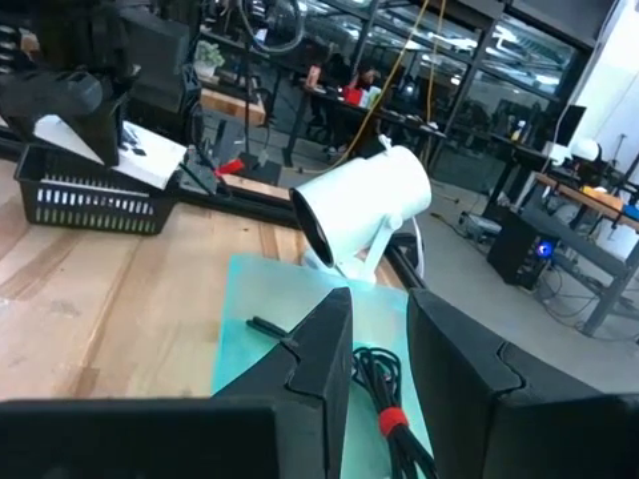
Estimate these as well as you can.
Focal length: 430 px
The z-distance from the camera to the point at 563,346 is 252cm.
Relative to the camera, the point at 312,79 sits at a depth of 381cm.
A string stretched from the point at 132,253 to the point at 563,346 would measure 273cm.
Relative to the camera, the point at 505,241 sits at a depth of 333cm.
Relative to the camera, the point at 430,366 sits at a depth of 9cm.
